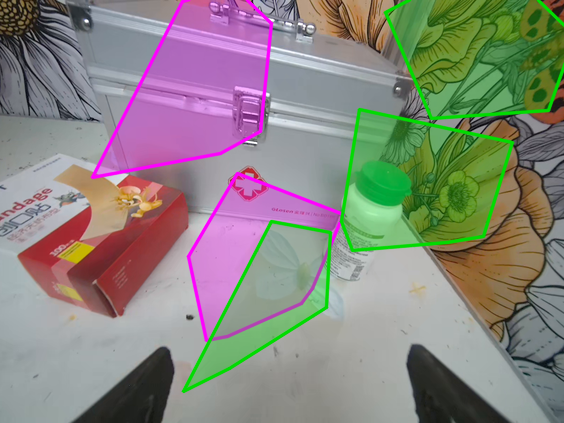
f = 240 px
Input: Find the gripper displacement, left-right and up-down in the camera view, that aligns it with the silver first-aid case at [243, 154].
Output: The planar move that aligns the end effector with the silver first-aid case at [243, 154] is 4.5 centimetres left and 4.1 centimetres up.
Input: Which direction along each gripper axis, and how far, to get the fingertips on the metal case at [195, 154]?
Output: In gripper coordinates, the offset from the fingertips to the metal case at [195, 154] is 9.0 centimetres left, 4.1 centimetres up and 16.0 centimetres forward.
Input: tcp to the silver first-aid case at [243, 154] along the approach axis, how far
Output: Moving straight along its axis, the tool tip reaches the level of the silver first-aid case at [243, 154] after 16.1 centimetres.
